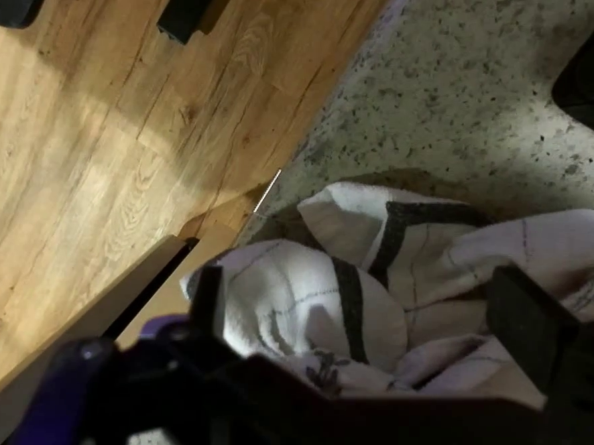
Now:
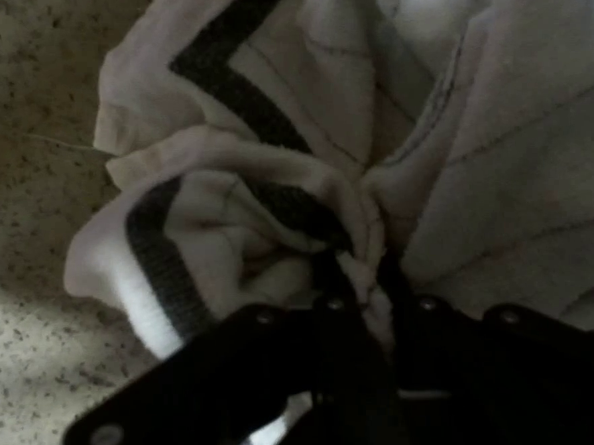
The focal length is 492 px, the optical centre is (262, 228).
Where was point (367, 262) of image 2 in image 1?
moved
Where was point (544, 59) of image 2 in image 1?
out of view
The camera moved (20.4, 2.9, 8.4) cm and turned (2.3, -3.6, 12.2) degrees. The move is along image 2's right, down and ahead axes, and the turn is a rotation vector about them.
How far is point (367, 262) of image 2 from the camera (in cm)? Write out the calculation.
Same point in image 1: it moved, so can't triangulate
Depth by eye ≈ 14.8 cm
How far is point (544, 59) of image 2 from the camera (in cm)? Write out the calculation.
Same point in image 1: out of view, so can't triangulate
Depth by eye ≈ 11.9 cm
